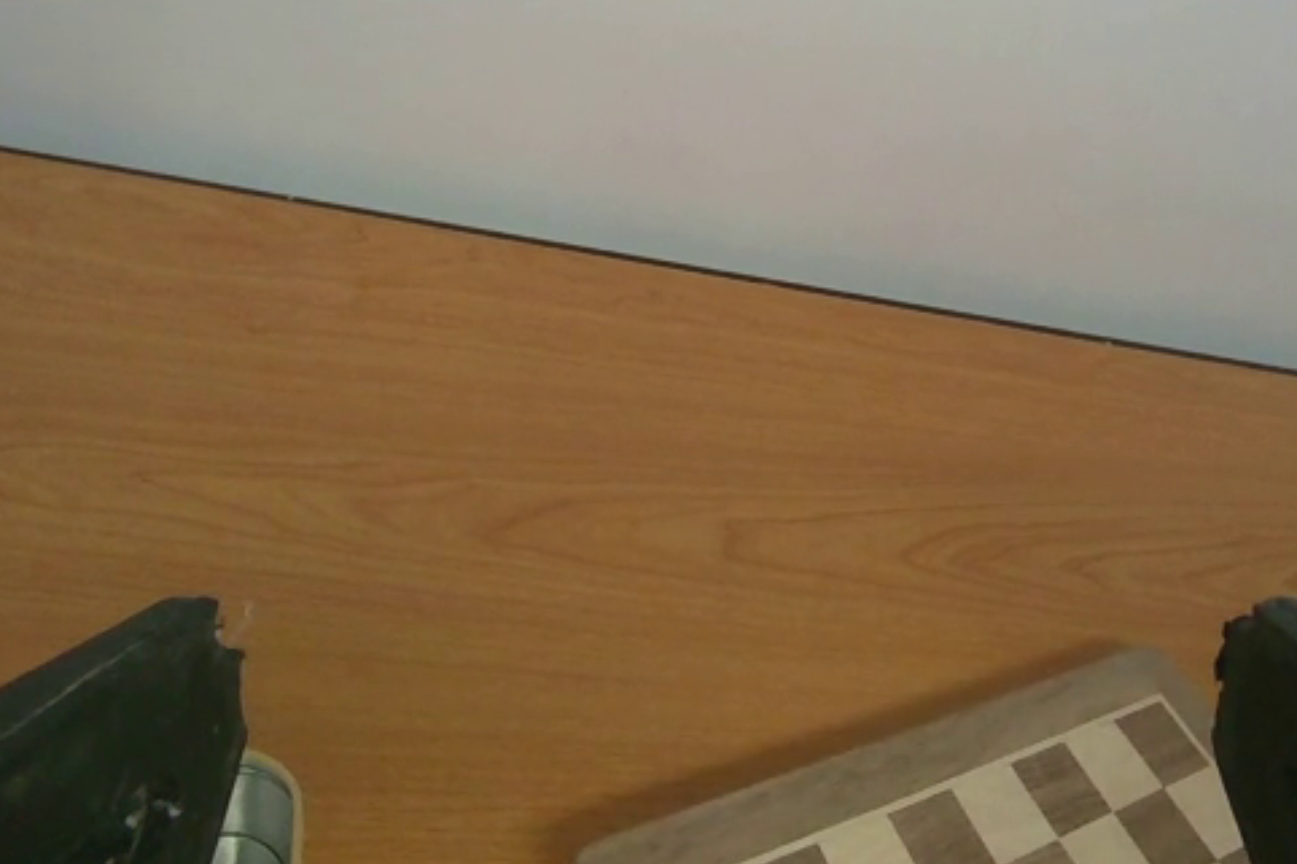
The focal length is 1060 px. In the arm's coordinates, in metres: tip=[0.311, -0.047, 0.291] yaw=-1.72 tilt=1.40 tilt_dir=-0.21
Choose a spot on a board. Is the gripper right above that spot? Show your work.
Board: pixel (1061, 806)
Going straight down, the gripper lands: below the picture
Gap right in the picture ≈ 0.213 m
Gap up in the picture ≈ 0.152 m
Picture right, in the arm's axes = (cos(yaw), sin(yaw)) = (cos(-1.72), sin(-1.72)) = (-0.149, -0.989)
Picture up, in the arm's axes = (-sin(yaw), cos(yaw)) = (0.989, -0.149)
Move = gap right × picture right + gap up × picture up = 0.213 × (-0.149, -0.989) + 0.152 × (0.989, -0.149) = (0.119, -0.233) m
New position = tip + move = (0.311, -0.047) + (0.119, -0.233) = (0.430, -0.280) m
Distance to move = √(0.119² + (-0.233)²) = 0.262 m
Lined up (within 0.02 m)? 0.262 ≥ 0.02, so no
